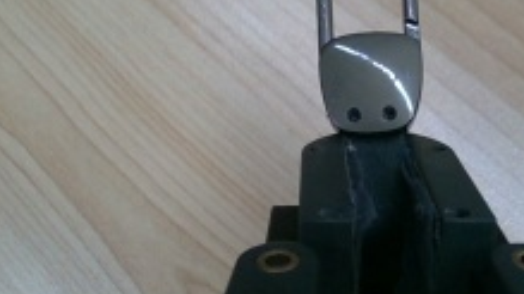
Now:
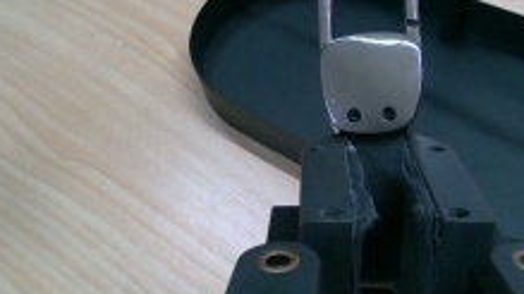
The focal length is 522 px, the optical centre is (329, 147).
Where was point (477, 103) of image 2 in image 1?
out of view
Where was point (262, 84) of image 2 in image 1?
out of view
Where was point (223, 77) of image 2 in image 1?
out of view
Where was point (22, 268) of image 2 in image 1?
out of view
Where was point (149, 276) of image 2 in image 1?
out of view
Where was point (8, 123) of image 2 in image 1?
out of view
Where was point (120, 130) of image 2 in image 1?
out of view
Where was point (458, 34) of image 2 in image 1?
out of view
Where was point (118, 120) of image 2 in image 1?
out of view
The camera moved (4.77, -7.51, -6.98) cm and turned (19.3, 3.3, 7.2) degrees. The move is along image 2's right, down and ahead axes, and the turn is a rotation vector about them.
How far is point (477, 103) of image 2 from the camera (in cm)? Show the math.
Match in image 1: out of view, so can't triangulate
Depth by eye ≈ 32.8 cm
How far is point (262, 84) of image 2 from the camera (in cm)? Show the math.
Match in image 1: out of view, so can't triangulate
Depth by eye ≈ 35.0 cm
